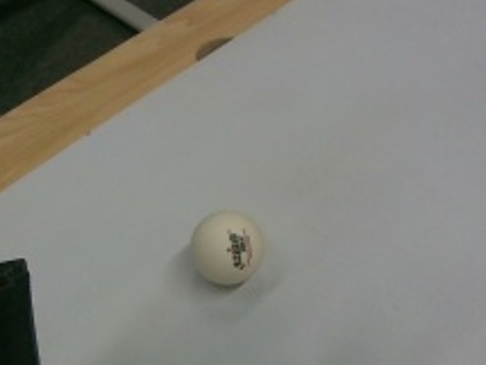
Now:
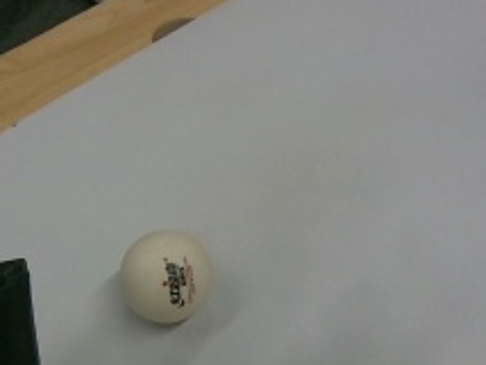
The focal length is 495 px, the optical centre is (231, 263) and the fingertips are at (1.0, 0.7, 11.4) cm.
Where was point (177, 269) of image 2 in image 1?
[238, 238]
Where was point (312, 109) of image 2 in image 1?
[339, 113]
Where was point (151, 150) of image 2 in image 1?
[204, 150]
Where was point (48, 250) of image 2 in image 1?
[128, 232]
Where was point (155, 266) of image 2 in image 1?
[220, 236]
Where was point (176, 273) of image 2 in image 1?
[237, 241]
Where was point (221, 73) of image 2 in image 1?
[259, 84]
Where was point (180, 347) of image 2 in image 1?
[239, 305]
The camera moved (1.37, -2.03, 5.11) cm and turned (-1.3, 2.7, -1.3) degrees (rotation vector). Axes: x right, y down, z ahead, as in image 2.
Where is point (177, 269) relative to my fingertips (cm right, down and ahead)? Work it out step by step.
Same point in image 1: (238, 238)
Lens distortion: small
Corrected for the turn = (238, 238) rotated by (1.3, -2.7, 1.3) degrees = (215, 227)
Disparity in y = 227 - 269 = -42 px
Pixels from centre = 227 - 263 = -36 px
Depth = (focal length × move down - pixels from centre × move ahead) / disparity = (495 × (-2.03) - (-36) × 5.11) / (-42) = (-1004.85 - (-183.96)) / (-42) = -820.89 / (-42) = 19.5 cm
Right of the camera = (x - centre x) × depth / focal length = (177 - 231) × 19.5 / 495 = -2.1 cm
Down from the camera = (y - centre y) × depth / focal length = (269 - 263) × 19.5 / 495 = 0.2 cm
Offset = (right, down, depth) - fingertips = (-2.1, 0.2, 19.5) - (1.0, 0.7, 11.4) = (-3.1, -0.5, 8.1) cm
Between the fingers? no
